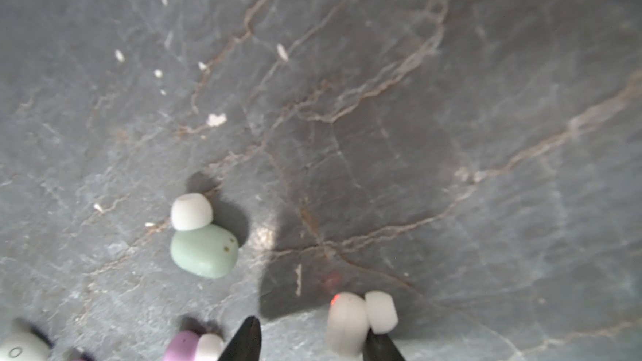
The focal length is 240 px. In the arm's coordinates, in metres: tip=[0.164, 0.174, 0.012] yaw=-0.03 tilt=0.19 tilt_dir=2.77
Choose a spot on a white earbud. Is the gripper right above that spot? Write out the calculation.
White earbud: at (345, 326)
Spot straight below the gripper: (311, 319)
Error right in the image ≈ 0.013 m
Error up in the image ≈ 0.008 m (as if seen from straight overhead; perspective puts the point's pixel below the landing spot)
Image right, in the arm's axes = (cos(yaw), sin(yaw)) = (cos(-0.03), sin(-0.03)) = (1.000, -0.030)
Image up, in the arm's axes = (-sin(yaw), cos(yaw)) = (0.030, 1.000)
Move = error right × image right + error up × image up = 0.013 × (1.000, -0.030) + 0.008 × (0.030, 1.000) = (0.013, 0.008) m
Goal = tip + move = (0.164, 0.174) + (0.013, 0.008) = (0.177, 0.182) m
Distance to move = √(0.013² + 0.008²) = 0.015 m
Lined up (within 0.02 m)? 0.015 < 0.02, so yes
